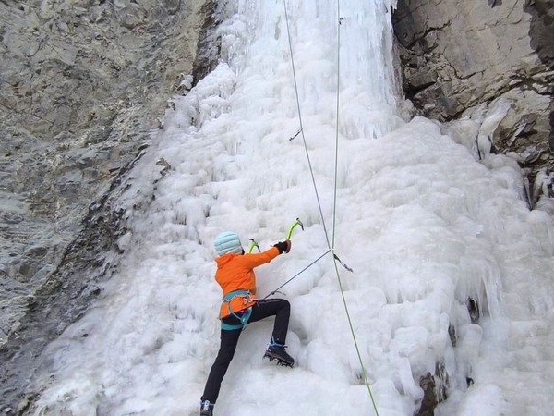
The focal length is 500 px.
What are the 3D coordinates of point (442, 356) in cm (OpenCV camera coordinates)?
(118, 106, 353)

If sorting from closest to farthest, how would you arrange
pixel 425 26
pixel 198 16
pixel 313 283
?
pixel 313 283, pixel 425 26, pixel 198 16

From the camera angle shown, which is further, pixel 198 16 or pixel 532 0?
pixel 198 16

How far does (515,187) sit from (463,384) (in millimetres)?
2118

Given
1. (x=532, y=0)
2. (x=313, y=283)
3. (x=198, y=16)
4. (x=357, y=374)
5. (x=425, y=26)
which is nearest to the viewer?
(x=357, y=374)

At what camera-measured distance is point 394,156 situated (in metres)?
5.07

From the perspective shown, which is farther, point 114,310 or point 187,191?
point 187,191

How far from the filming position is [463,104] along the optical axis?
5773mm

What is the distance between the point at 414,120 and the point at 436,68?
951mm

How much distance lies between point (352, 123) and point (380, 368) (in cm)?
295

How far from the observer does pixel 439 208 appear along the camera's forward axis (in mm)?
4546

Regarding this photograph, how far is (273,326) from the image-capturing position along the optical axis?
4036 mm

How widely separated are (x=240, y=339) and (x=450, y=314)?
65.7 inches

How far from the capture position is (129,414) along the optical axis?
12.5 ft

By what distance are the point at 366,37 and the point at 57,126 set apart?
4677 mm

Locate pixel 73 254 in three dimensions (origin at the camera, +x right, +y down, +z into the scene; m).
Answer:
(-2.13, 0.49, 5.25)

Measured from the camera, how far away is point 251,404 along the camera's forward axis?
3607 millimetres

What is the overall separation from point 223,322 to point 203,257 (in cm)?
115

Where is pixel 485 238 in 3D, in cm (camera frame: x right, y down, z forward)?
(183, 26, 436)

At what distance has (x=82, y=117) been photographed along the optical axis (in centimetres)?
759

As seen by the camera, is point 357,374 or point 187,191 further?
point 187,191

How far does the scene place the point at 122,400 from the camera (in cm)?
394

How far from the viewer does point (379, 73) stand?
20.0ft
